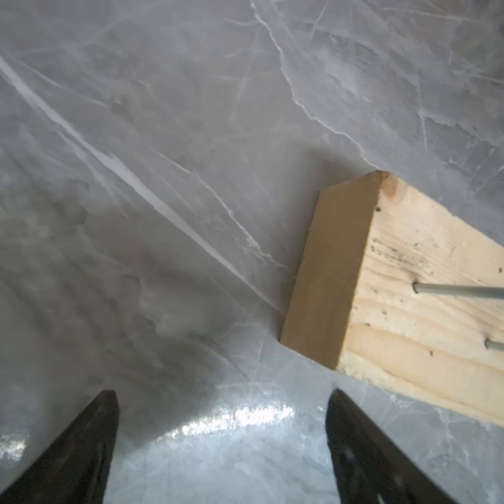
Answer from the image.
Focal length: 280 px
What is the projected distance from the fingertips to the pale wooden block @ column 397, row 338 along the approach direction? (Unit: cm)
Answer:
To be level with the pale wooden block @ column 397, row 338, the gripper must still advance 2.3 centimetres.
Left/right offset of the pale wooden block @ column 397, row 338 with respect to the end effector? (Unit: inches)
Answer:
In the left-right direction, the pale wooden block @ column 397, row 338 is displaced from the claw by 2.8 inches to the right.
